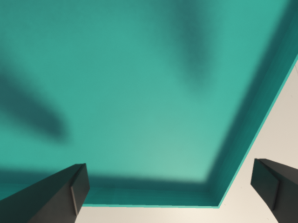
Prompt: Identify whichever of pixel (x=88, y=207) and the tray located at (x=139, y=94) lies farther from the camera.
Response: Pixel (x=88, y=207), I'd say.

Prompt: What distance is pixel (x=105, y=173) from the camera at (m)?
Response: 0.129 m.

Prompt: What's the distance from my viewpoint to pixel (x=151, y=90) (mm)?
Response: 113 mm from the camera.

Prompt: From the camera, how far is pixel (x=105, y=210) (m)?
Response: The camera is 0.146 m from pixel (x=105, y=210).

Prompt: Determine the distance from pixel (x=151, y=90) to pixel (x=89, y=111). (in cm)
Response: Around 4.1 cm, point to point.

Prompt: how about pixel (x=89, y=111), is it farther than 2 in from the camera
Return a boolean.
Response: true

